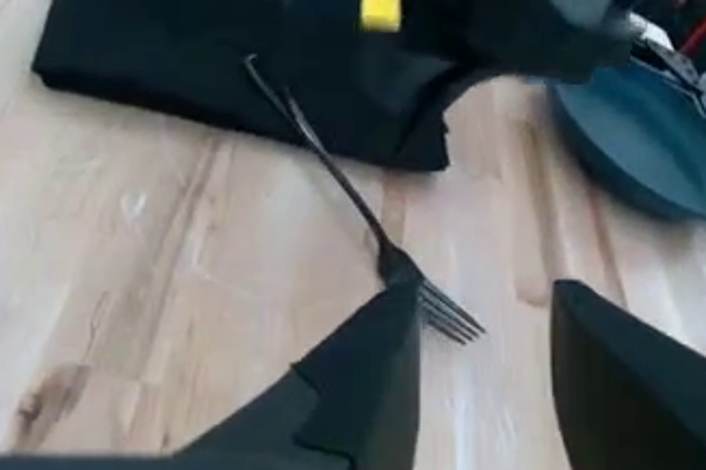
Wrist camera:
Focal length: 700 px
How far is the fingertip position from the fork at 453,323? 26.4 centimetres
